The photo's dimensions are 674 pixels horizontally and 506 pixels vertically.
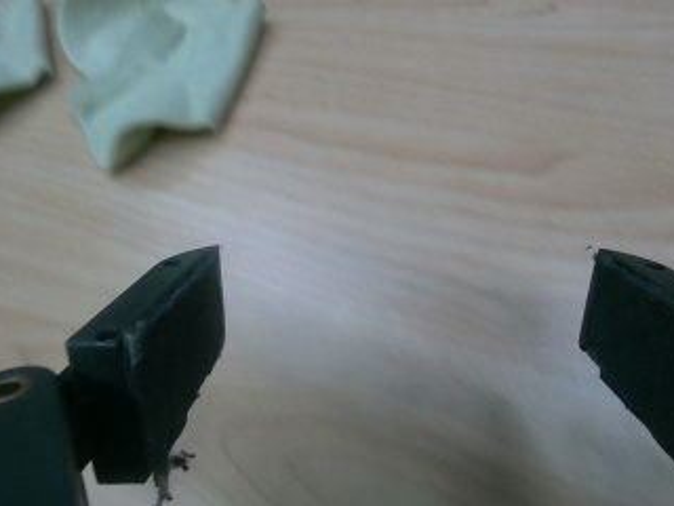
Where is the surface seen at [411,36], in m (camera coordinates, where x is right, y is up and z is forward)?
(0.036, 0.104, 0.217)

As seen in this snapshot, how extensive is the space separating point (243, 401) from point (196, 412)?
1.4 centimetres

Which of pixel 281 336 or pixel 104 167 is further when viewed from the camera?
pixel 104 167

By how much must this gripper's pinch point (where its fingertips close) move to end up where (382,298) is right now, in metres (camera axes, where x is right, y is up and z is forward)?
(0.001, -0.008, 0.034)

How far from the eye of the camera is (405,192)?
0.550 ft

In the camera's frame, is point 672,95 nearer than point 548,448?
No

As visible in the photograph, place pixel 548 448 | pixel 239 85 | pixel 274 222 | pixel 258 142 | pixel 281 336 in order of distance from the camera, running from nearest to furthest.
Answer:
pixel 548 448
pixel 281 336
pixel 274 222
pixel 258 142
pixel 239 85

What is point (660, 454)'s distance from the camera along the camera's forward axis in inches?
4.39

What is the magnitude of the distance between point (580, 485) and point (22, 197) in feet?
0.730

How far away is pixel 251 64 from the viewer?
0.222 metres

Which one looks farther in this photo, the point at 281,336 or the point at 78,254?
the point at 78,254

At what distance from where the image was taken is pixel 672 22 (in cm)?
19.8

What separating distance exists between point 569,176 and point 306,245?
98 millimetres

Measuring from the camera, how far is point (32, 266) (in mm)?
173

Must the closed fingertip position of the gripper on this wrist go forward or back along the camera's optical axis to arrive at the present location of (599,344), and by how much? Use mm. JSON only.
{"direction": "back", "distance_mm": 26}

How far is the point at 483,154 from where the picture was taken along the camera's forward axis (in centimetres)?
17.2

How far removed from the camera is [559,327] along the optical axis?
0.435 ft

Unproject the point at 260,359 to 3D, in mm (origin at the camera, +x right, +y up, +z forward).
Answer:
(-23, -32, 140)

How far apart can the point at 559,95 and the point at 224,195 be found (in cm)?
14.2

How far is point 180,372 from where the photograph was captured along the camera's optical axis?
7.8 cm

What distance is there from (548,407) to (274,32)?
210mm

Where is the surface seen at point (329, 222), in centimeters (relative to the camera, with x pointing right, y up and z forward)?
(-0.2, 1.1, 16.5)

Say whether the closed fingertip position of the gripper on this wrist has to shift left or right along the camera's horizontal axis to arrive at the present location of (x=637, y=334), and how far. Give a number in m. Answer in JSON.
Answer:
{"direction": "right", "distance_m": 0.038}

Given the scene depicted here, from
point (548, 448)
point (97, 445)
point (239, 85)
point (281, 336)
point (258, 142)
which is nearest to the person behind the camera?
point (97, 445)

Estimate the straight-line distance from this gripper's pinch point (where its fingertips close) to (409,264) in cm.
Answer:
4.0

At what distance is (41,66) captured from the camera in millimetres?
229

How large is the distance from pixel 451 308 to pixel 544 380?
0.107 feet
